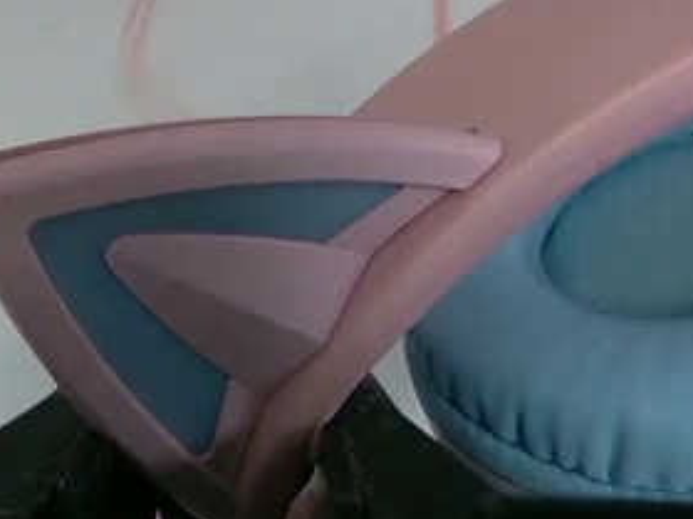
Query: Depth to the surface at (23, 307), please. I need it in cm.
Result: 9.1 cm
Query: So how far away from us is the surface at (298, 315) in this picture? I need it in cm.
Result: 10.1 cm
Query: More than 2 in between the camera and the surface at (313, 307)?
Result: Yep
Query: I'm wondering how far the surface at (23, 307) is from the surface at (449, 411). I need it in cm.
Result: 6.1 cm
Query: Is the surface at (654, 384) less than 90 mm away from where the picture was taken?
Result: Nope
